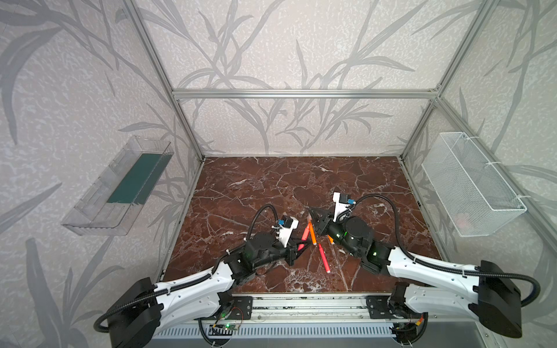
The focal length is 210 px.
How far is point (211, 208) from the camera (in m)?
1.018
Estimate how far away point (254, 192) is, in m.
1.082
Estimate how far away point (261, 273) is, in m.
0.834
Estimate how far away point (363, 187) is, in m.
1.102
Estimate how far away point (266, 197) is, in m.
1.057
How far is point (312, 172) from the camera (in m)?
1.165
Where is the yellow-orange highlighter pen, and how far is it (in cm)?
(314, 239), 90.7 cm
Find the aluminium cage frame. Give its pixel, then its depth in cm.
(199, 152), 122.6 cm
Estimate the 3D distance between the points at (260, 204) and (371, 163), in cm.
66.3
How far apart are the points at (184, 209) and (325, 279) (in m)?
0.749
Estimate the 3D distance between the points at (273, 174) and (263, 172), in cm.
5.8
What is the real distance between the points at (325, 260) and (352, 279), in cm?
11.8
